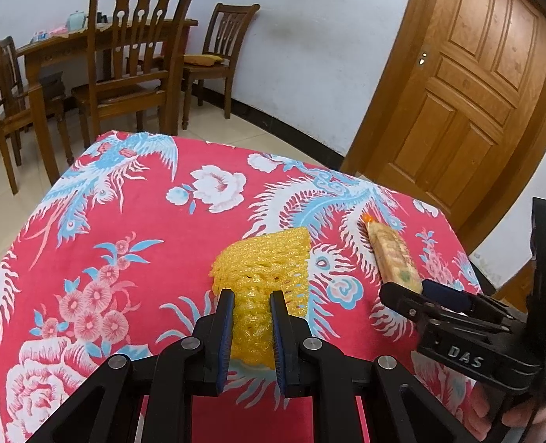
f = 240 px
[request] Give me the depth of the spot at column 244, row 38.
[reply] Estimated at 137.5 centimetres.
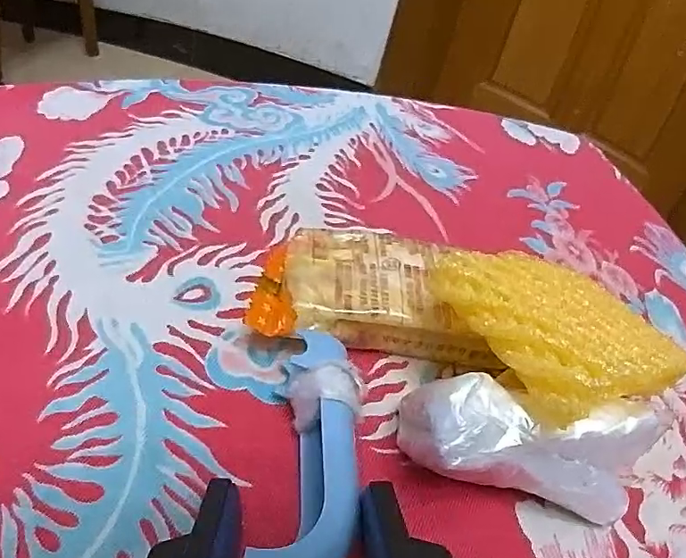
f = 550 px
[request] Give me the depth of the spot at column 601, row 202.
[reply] Estimated at 30.1 centimetres.
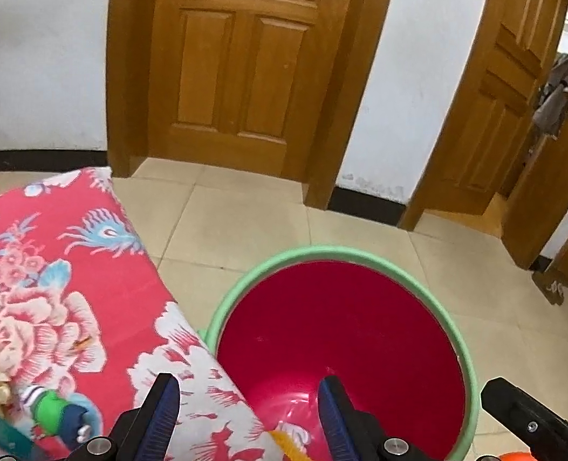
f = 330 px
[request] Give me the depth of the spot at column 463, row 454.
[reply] Estimated at 18.0 centimetres.
